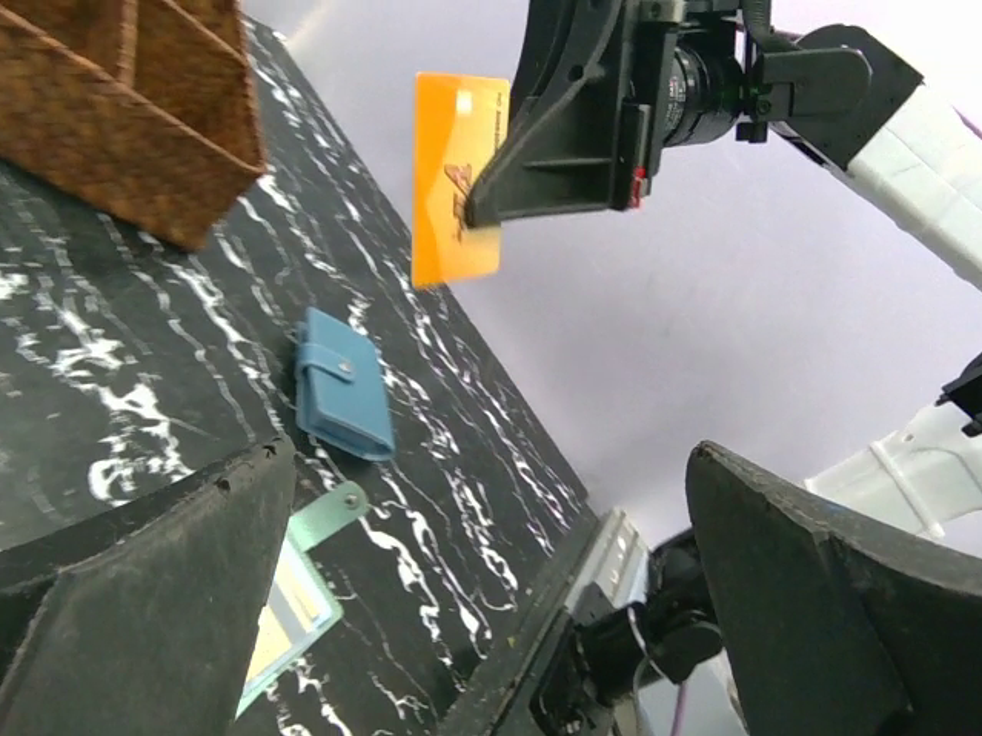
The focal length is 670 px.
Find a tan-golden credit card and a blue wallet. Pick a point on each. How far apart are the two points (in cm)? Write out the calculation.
Tan-golden credit card: at (463, 103), depth ≈ 27.0 cm
Blue wallet: at (345, 418), depth ≈ 44.0 cm
Offset in the image plane ≈ 16.4 cm
Depth offset = 44.0 - 27.0 = 17.0 cm
Distance = √(offset in the image plane² + depth offset²) = √(16.4² + 17.0²) = 23.6 cm
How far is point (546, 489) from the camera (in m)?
0.700
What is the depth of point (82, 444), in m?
0.305
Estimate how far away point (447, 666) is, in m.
0.420
